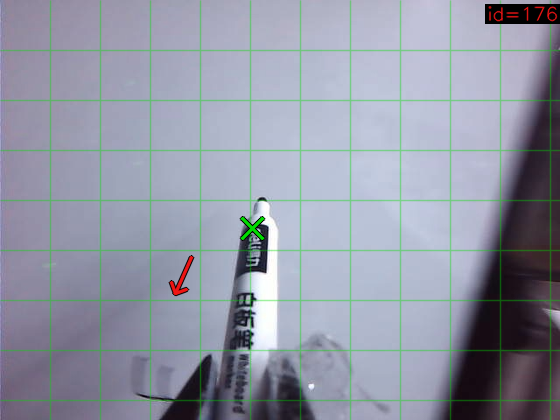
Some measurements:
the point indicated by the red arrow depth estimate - 35.5 cm
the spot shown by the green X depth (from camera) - 15.4 cm
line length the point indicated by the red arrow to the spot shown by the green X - 22.9 cm
